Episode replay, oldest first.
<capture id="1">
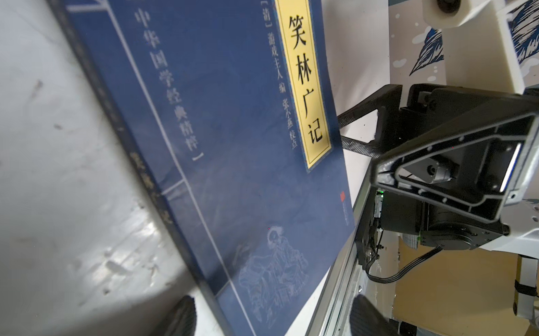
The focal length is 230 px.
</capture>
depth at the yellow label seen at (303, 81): 138 mm
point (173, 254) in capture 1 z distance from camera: 90 mm
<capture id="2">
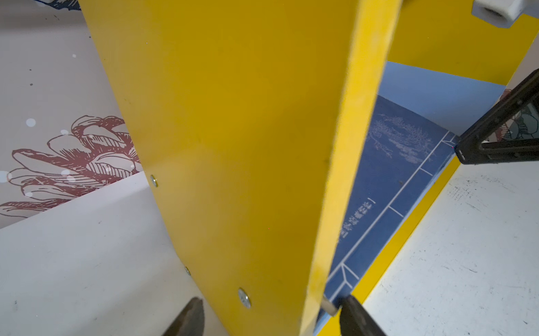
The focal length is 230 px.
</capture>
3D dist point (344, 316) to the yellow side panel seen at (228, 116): 82 mm
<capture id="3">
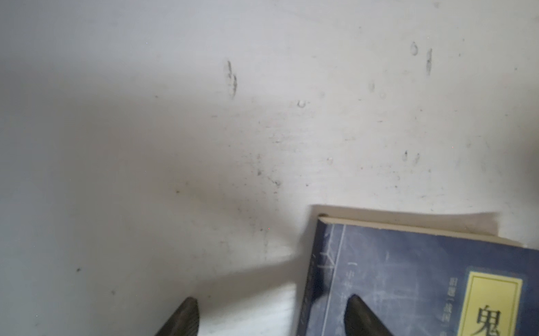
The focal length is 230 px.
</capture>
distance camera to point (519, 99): 131 mm
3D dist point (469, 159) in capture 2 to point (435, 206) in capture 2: 229 mm
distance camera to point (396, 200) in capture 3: 116 mm
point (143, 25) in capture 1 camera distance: 69 mm
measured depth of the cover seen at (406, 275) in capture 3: 111 mm
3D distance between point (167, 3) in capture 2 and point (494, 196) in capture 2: 523 mm
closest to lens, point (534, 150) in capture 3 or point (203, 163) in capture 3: point (203, 163) in capture 3
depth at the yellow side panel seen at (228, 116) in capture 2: 66 mm
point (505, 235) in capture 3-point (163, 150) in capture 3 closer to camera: point (163, 150) in capture 3
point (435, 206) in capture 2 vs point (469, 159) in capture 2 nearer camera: point (469, 159) in capture 2
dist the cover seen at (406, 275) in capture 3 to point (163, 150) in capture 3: 122 mm
